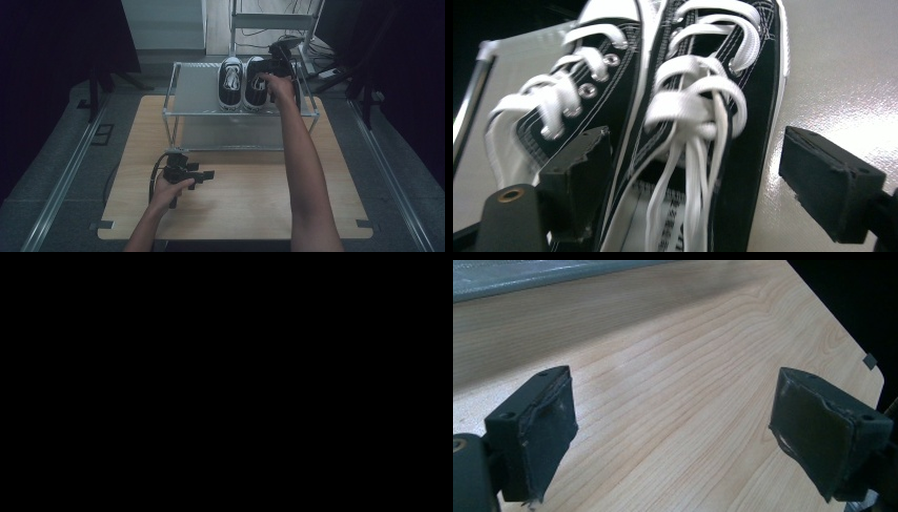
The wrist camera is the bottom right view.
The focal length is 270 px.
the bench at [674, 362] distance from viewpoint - 0.235 m
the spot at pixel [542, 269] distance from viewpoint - 0.201 m
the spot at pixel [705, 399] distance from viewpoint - 0.235 m
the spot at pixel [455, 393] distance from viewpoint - 0.138 m
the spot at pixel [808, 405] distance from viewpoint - 0.091 m
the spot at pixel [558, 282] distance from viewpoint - 0.208 m
